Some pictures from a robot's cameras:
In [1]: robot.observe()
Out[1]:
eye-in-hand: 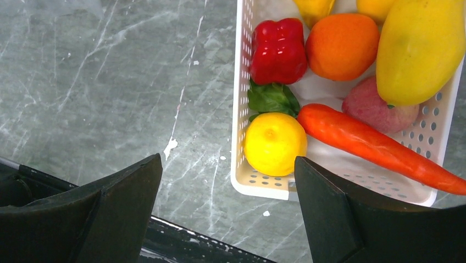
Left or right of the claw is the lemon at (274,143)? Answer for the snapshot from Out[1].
From what I can see, right.
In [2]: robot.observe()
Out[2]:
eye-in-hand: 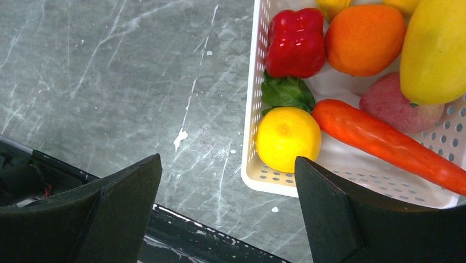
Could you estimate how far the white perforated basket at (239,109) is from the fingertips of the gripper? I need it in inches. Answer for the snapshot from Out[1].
Approximately 4.8 inches.
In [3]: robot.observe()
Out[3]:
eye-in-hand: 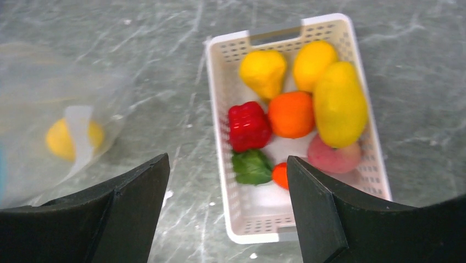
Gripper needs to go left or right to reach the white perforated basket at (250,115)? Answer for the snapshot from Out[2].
Looks like right.
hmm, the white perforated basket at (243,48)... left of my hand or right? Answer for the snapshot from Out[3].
Right, as far as I can tell.
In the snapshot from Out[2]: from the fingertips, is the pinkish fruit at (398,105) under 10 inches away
Yep
